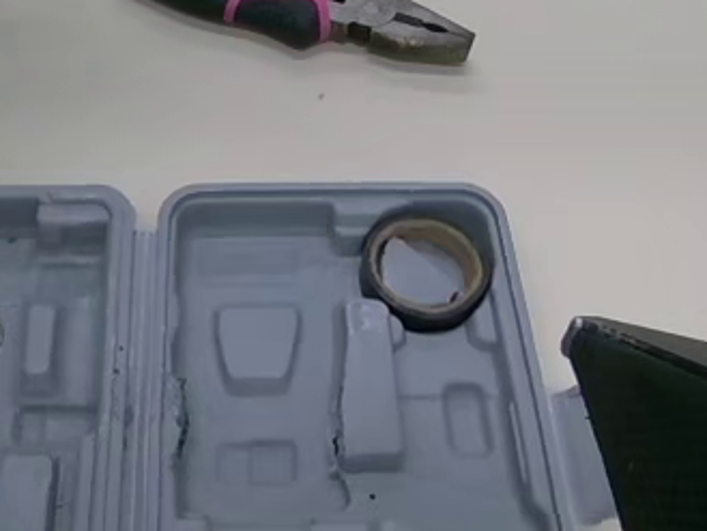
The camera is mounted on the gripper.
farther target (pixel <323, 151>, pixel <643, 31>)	pixel <643, 31>
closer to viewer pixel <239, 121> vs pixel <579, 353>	pixel <579, 353>
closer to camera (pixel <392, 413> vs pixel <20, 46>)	pixel <392, 413>
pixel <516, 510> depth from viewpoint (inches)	10.2
